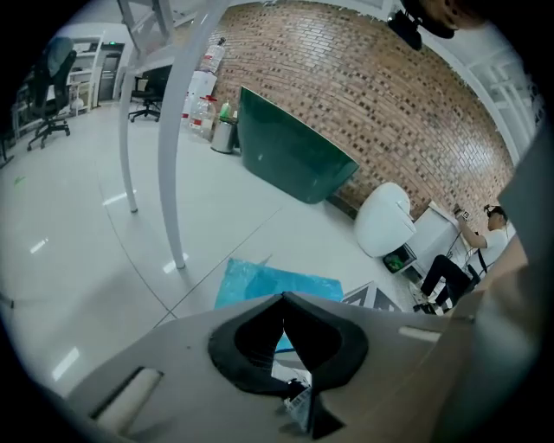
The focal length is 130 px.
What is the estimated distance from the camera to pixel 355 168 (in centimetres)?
85.4

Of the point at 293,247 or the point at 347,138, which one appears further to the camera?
the point at 347,138

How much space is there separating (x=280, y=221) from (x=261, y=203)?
17.1 centimetres

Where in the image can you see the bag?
(260, 281)

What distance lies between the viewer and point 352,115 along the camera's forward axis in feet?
3.229

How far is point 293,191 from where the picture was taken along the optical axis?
1.072 m

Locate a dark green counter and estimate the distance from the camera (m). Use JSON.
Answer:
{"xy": [291, 157], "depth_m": 0.878}

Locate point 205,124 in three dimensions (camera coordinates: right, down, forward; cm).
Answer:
(-82.6, -110.7, 113.0)

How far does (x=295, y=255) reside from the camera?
25.07 inches

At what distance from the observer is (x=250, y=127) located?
2.754 feet

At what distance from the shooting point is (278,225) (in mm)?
747

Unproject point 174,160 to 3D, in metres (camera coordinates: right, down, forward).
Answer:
(-0.179, -0.107, 0.173)

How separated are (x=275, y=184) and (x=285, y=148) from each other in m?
0.317

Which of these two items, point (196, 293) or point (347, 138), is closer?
point (196, 293)

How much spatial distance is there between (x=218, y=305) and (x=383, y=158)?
1704 mm

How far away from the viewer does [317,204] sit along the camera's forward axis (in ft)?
4.067

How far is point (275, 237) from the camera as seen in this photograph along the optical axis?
2.187 feet

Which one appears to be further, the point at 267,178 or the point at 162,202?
the point at 267,178

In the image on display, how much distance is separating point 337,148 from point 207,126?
4.561 feet
